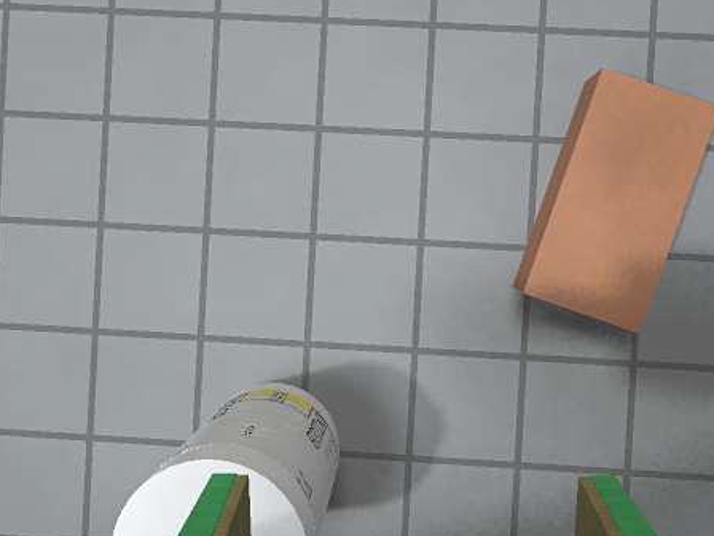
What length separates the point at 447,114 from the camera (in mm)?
336

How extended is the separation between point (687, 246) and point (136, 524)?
0.279 m

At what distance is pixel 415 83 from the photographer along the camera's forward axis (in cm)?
33.6

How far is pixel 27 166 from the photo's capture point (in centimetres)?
35.2

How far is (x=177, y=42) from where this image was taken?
0.343 m

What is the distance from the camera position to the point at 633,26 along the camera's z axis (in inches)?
12.88

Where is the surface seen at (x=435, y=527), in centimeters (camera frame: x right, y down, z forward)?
(4.1, 13.3, 34.8)

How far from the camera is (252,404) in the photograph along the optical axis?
1.005 ft

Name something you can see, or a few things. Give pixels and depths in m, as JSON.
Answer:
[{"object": "block", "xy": [615, 198], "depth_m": 0.302}, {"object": "bottle", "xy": [282, 496], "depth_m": 0.232}]

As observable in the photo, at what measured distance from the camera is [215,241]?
0.347m

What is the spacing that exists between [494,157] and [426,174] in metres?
0.036

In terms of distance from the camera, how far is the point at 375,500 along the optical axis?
349 millimetres

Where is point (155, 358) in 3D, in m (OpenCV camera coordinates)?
(-0.105, 0.046, 0.353)
